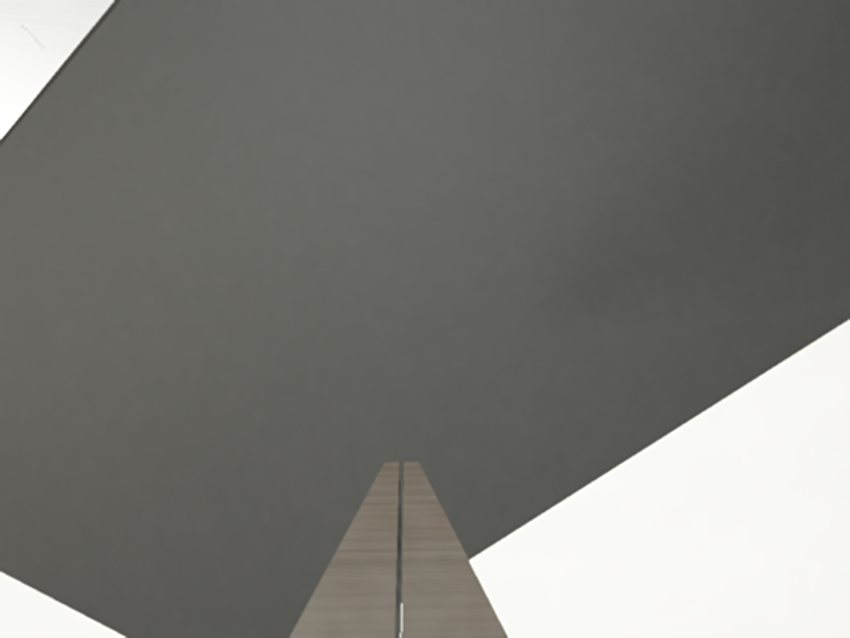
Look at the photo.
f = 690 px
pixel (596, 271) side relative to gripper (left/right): Right
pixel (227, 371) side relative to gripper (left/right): Left
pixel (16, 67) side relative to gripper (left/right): Left
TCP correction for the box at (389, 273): 0.002m left and 0.020m up
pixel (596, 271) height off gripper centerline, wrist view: 0.019m up
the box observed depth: 0.126m
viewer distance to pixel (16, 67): 0.168m
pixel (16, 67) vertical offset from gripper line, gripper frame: 0.045m up
